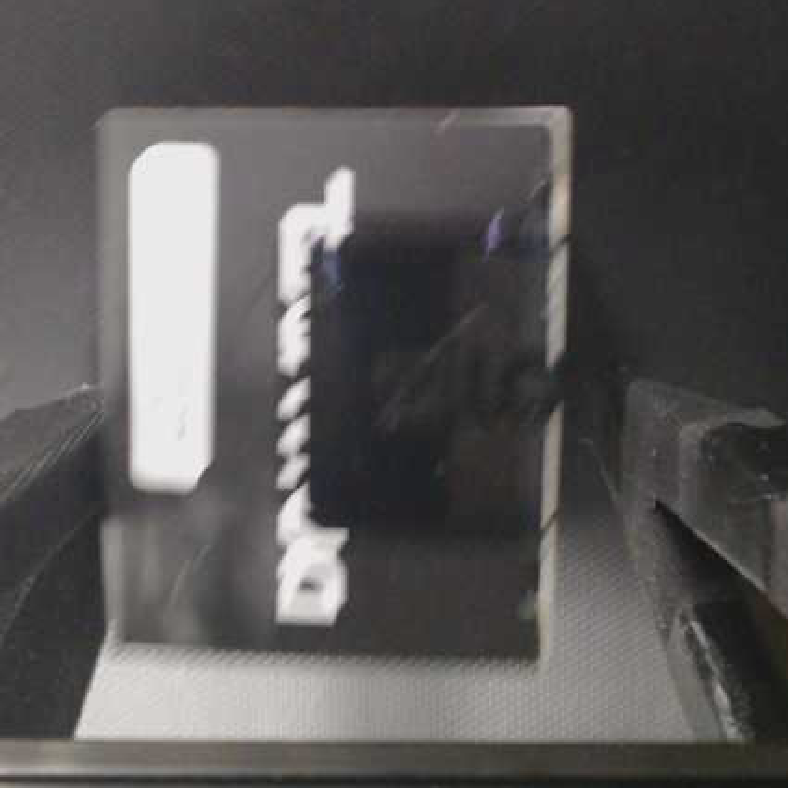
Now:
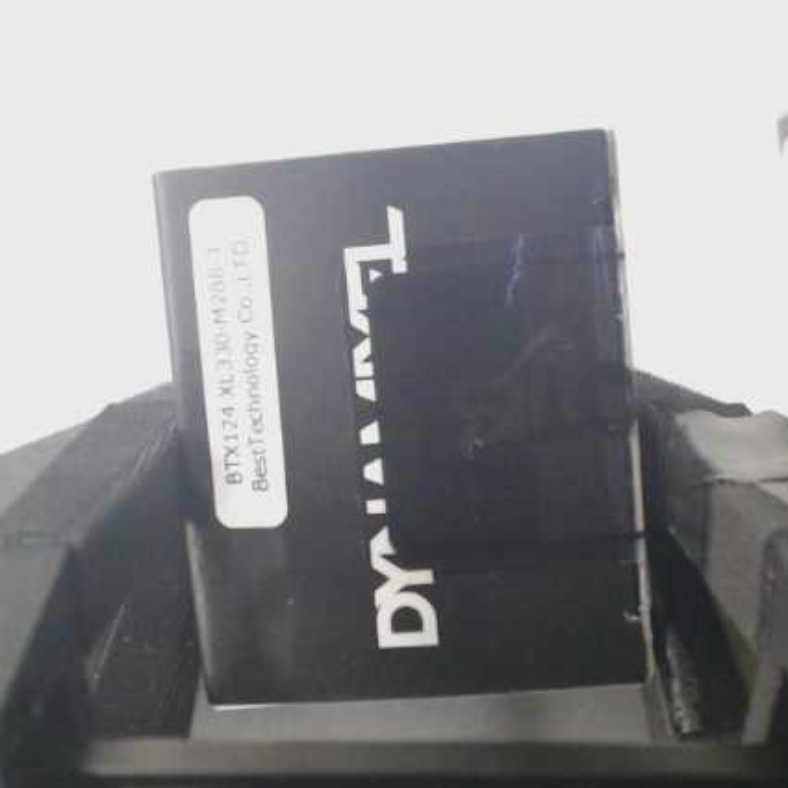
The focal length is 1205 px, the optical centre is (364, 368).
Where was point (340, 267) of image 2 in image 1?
moved
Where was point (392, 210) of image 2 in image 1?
moved
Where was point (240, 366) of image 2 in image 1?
moved
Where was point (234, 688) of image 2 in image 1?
moved
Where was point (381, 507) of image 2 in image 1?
moved
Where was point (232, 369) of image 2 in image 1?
moved
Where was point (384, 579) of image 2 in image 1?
moved
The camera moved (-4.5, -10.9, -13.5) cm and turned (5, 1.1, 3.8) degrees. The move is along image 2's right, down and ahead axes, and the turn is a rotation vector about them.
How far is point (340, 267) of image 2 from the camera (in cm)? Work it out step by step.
Same point in image 1: it moved, so can't triangulate
Depth ≈ 12.4 cm
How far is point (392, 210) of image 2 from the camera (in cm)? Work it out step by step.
Same point in image 1: it moved, so can't triangulate
Depth ≈ 12.3 cm
